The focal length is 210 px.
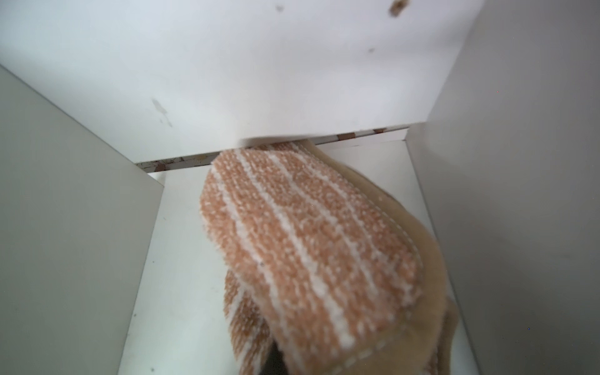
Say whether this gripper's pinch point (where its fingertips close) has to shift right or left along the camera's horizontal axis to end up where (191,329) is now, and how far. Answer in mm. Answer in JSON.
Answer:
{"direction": "left", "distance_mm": 58}

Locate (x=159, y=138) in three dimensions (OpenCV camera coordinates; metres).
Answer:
(-0.073, -0.023, 0.109)

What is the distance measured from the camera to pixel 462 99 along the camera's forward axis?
79 millimetres

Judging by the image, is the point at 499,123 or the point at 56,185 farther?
the point at 56,185

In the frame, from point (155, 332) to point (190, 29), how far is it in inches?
5.23

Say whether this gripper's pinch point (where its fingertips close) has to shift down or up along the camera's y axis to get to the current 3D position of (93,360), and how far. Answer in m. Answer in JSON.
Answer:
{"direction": "down", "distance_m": 0.022}

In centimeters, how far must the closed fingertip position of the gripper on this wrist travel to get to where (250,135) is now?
8.0

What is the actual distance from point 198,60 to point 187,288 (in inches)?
4.23

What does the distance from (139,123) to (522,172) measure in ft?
0.491

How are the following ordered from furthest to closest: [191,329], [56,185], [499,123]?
[191,329] → [56,185] → [499,123]

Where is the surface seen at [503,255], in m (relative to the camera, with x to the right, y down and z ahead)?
(0.069, 0.022, 0.072)

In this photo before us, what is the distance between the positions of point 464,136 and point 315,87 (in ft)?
0.198

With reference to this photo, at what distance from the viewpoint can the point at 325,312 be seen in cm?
5.8

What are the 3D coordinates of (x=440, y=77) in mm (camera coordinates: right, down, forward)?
(57, -42, 86)

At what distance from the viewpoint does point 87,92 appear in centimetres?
8.6

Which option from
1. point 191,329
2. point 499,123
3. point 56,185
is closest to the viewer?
point 499,123

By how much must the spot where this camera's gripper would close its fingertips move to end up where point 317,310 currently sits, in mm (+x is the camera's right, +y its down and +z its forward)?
(4, -18, -36)

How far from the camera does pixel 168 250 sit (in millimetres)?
128

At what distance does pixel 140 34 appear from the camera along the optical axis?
6.9 centimetres

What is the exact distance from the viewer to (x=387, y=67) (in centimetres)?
8.1

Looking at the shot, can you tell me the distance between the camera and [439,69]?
3.26 inches

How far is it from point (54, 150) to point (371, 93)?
135 millimetres

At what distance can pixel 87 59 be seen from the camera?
75 mm

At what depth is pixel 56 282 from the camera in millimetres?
85

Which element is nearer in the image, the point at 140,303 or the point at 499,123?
the point at 499,123

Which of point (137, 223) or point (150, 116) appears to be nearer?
point (150, 116)

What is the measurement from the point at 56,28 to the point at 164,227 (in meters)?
0.099
